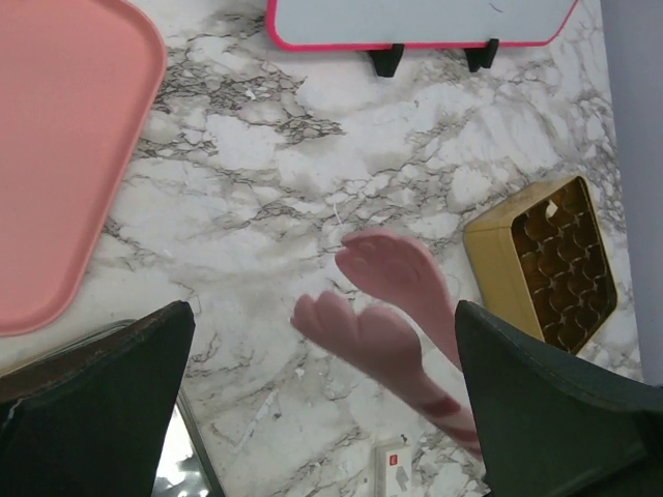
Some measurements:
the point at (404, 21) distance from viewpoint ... 15.6 inches
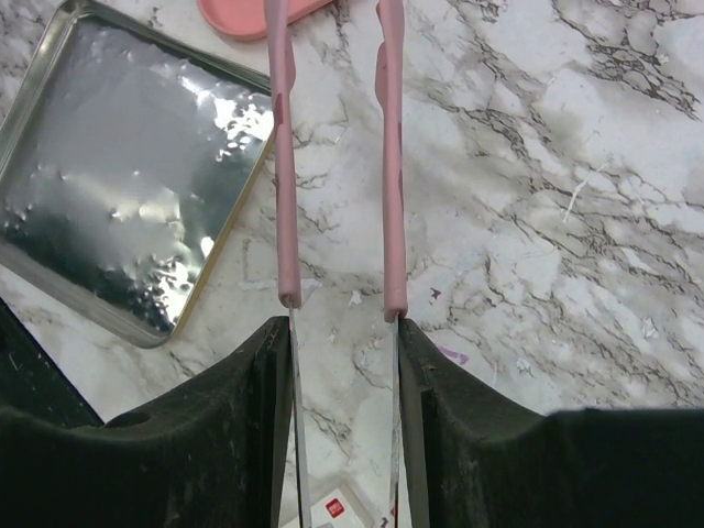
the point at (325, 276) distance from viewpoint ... 11.3 inches
